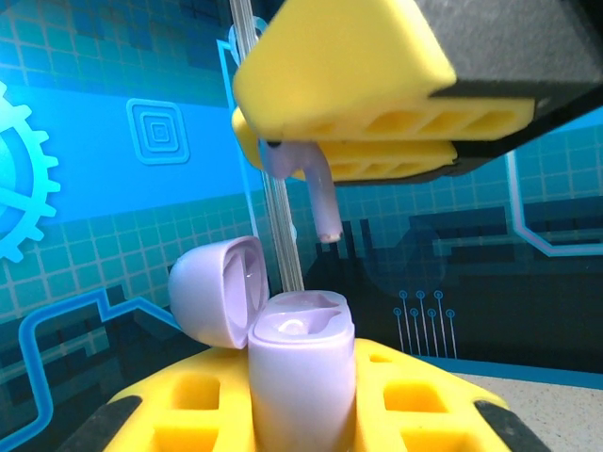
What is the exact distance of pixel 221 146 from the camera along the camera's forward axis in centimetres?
78.4

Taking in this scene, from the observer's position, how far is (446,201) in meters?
0.700

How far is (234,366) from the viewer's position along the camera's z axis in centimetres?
7.0

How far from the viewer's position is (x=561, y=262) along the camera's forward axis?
61.6 centimetres

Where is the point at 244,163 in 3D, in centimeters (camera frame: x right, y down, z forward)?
(-13.0, -14.2, 83.8)

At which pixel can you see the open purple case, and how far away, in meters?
(300, 377), 0.059 meters

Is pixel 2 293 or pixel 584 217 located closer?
pixel 2 293

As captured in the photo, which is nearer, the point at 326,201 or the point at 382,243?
the point at 326,201

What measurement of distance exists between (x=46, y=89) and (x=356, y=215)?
1.930ft

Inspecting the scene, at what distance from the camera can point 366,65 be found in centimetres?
6.2

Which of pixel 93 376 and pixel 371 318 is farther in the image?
pixel 371 318

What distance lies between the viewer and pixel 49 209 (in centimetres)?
50.4

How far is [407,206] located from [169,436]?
2.391 feet

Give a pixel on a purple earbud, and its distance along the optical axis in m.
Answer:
(317, 193), 0.084 m

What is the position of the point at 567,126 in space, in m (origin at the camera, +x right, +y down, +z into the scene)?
(0.425, -0.158, 0.578)

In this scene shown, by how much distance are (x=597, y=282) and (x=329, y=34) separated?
0.726 metres

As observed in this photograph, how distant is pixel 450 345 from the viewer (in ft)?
2.441

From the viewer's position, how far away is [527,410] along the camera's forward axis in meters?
0.547

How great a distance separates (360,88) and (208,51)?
0.822 m
